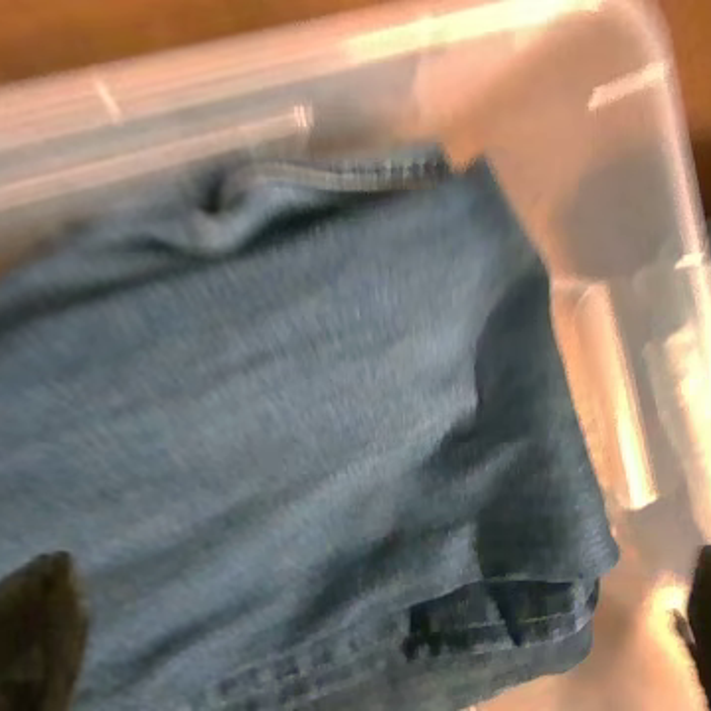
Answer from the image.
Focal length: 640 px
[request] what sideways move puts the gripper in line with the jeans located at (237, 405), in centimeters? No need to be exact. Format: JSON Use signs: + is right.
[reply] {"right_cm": -5}
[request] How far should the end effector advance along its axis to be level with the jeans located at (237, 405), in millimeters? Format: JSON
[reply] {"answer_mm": 121}
